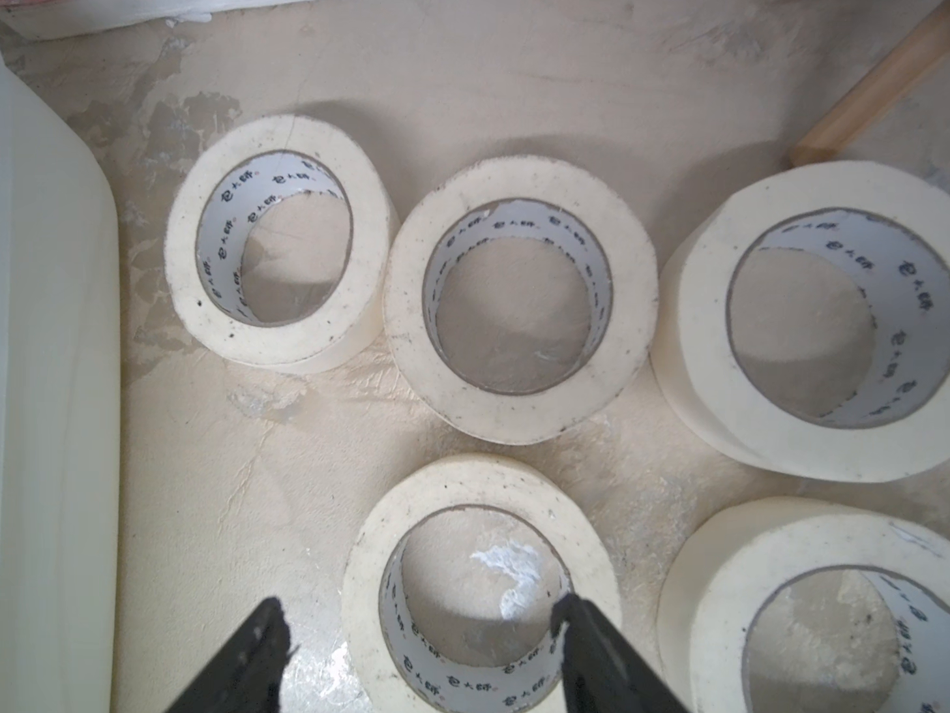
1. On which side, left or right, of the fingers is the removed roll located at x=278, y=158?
For the removed roll located at x=278, y=158, it's left.
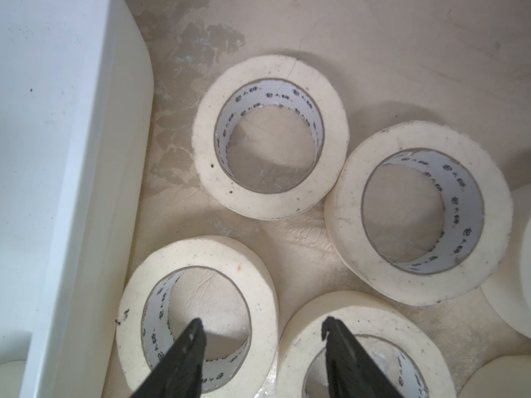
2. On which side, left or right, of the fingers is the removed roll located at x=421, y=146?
For the removed roll located at x=421, y=146, it's right.
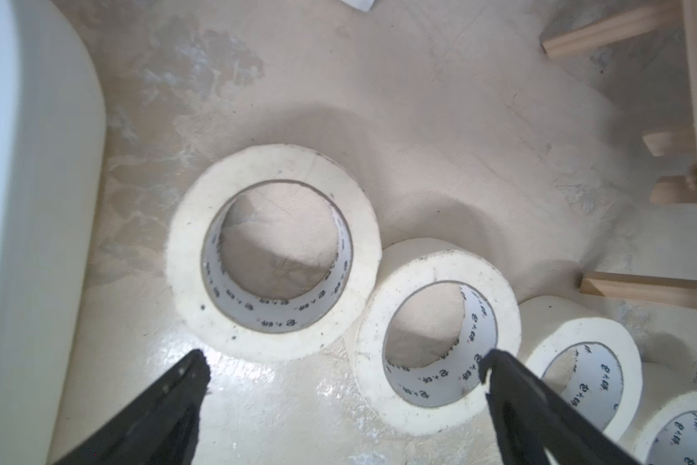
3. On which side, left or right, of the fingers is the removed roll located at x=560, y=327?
For the removed roll located at x=560, y=327, it's right.
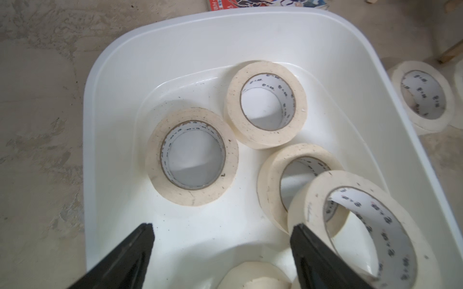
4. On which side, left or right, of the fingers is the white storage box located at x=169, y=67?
For the white storage box located at x=169, y=67, it's left.
